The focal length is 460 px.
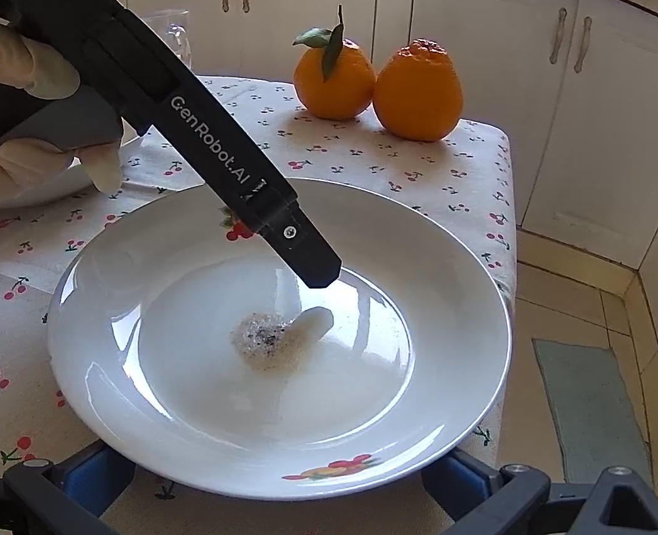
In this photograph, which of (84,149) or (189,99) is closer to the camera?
(189,99)

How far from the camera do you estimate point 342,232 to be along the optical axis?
0.216 m

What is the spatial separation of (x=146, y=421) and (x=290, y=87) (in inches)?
18.50

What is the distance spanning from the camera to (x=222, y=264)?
0.661ft

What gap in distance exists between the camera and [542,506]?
75 millimetres

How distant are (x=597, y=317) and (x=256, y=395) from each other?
1220 mm

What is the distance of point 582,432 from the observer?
81.4 centimetres

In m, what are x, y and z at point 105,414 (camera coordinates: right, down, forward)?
(-0.061, 0.040, 0.114)

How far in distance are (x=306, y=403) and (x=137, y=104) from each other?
0.108m

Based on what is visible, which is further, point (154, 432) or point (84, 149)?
point (84, 149)

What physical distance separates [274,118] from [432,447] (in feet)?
1.233

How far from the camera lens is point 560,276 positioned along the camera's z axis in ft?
4.037

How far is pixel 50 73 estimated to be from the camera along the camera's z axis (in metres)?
0.114

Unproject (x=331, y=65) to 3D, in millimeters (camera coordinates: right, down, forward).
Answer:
(6, -181, 391)

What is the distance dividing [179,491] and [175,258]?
0.099 metres

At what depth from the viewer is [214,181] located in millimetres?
139

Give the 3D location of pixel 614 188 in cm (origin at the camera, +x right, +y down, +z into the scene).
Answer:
(74.9, -22.8, 105.0)

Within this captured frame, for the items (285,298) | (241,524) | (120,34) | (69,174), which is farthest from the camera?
(69,174)

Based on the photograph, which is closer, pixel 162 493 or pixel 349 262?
pixel 162 493

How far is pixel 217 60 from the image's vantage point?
4.032ft

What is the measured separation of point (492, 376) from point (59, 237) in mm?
250

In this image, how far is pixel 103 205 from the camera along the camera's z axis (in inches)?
11.18

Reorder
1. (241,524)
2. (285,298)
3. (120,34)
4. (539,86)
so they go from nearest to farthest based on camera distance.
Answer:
(120,34), (241,524), (285,298), (539,86)
